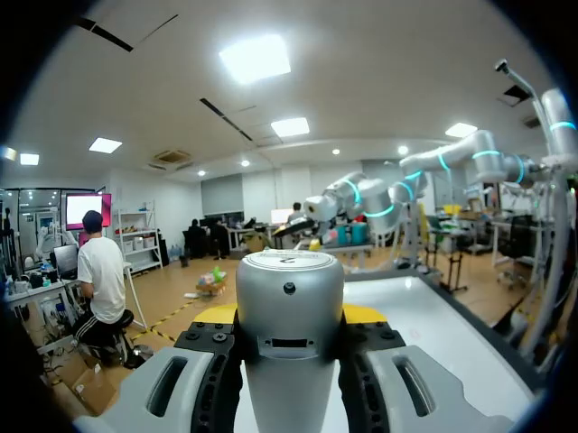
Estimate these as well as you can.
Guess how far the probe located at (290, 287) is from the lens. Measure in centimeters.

Its depth is about 6.9 cm.

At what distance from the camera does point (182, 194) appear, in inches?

Point (182, 194) sits about 199.1 in away.

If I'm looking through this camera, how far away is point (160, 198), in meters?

Point (160, 198) sits about 4.278 m away.

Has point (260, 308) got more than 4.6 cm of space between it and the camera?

yes

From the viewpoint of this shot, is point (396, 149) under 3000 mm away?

no

